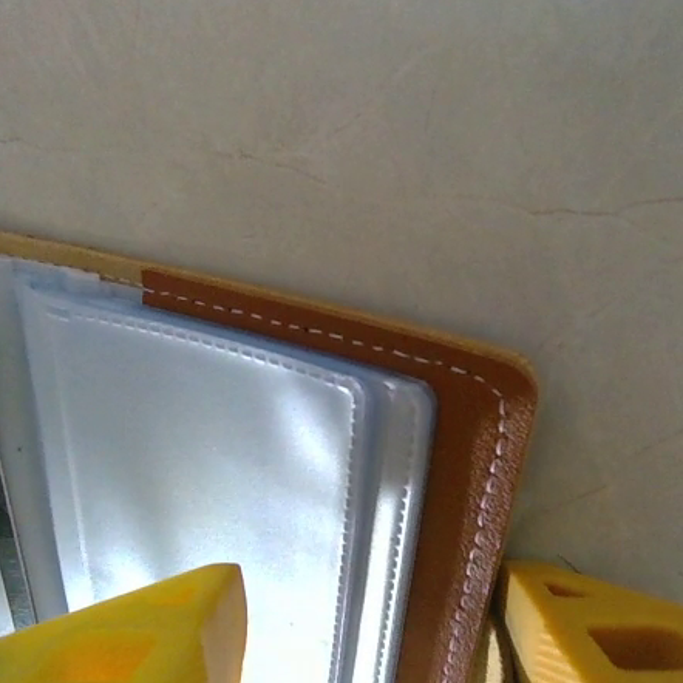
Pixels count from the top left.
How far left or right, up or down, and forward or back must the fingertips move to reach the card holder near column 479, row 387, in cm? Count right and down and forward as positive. (+1.4, -3.7, -0.1)
